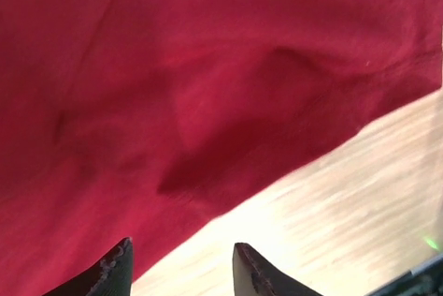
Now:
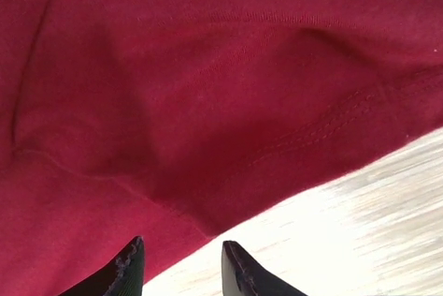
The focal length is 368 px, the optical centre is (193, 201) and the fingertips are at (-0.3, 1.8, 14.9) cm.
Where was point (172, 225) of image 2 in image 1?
[172, 215]
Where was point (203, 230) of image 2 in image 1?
[204, 216]
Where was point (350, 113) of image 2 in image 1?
[316, 113]
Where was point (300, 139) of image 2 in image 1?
[282, 133]
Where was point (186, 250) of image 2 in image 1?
[183, 236]
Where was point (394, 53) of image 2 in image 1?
[342, 66]
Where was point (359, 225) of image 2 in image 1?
[313, 204]
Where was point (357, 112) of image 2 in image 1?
[320, 112]
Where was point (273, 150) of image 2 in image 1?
[263, 143]
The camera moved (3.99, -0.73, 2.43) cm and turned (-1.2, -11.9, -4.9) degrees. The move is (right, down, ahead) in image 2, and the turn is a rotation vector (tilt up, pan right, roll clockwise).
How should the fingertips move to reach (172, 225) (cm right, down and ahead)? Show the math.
In image 1: (172, 215)
Lens distortion: small
Without the rotation = (172, 215) rotated by (1.2, 11.9, 4.9) degrees = (248, 209)
Shift in x = 248 − 172 = 76 px
Pixels from centre = 248 − 193 = 55 px
Depth = (focal length × move right − pixels from centre × move ahead) / shift = (368 × 3.99 − 55 × 2.43) / 76 = (1468.32 − 133.65) / 76 = 1334.67 / 76 = 17.6 cm
Right of the camera = (x − centre x) × depth / focal length = (172 − 193) × 17.6 / 368 = -1.0 cm
Down from the camera = (y − centre y) × depth / focal length = (225 − 201) × 17.6 / 368 = 1.1 cm
Offset = (right, down, depth) − fingertips = (-1.0, 1.1, 17.6) − (-0.3, 1.8, 14.9) = (-0.7, -0.7, 2.7) cm
Between the fingers? no
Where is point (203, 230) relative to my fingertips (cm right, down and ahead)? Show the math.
In image 1: (204, 216)
Lens distortion: small
Without the rotation = (204, 216) rotated by (1.2, 11.9, 4.9) degrees = (281, 213)
Shift in x = 281 − 203 = 78 px
Pixels from centre = 281 − 193 = 88 px
Depth = (focal length × move right − pixels from centre × move ahead) / shift = (368 × 3.99 − 88 × 2.43) / 78 = (1468.32 − 213.84) / 78 = 1254.48 / 78 = 16.1 cm
Right of the camera = (x − centre x) × depth / focal length = (203 − 193) × 16.1 / 368 = 0.4 cm
Down from the camera = (y − centre y) × depth / focal length = (230 − 201) × 16.1 / 368 = 1.3 cm
Offset = (right, down, depth) − fingertips = (0.4, 1.3, 16.1) − (-0.3, 1.8, 14.9) = (0.7, -0.5, 1.2) cm
Between the fingers? maybe
